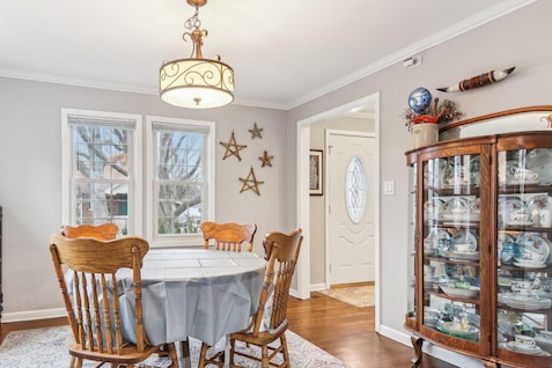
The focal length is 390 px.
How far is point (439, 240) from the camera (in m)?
2.70
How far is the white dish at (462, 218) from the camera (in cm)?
253.1
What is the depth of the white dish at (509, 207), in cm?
229.3
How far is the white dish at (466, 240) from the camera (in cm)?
251.2
